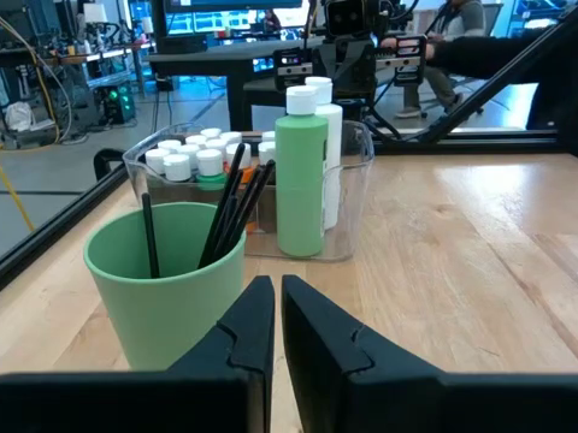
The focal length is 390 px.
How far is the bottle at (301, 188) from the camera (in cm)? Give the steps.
Physical size ≈ 16.4 cm
Endpoints: (301, 85), (301, 256)
Apparent size = 256 - 85 = 171 px
Depth = focal length · physical size / apparent size = 390 · 16.4 / 171 = 37.4 cm
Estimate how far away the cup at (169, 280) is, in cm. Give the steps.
Physical size ≈ 7.5 cm
Endpoints: (107, 307), (244, 249)
Apparent size = √((244 - 107)² + (307 - 249)²) = 149 px
Depth = focal length · physical size / apparent size = 390 · 7.5 / 149 = 19.6 cm
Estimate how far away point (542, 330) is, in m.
0.29
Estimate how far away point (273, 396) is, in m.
0.26
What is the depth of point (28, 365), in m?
0.30
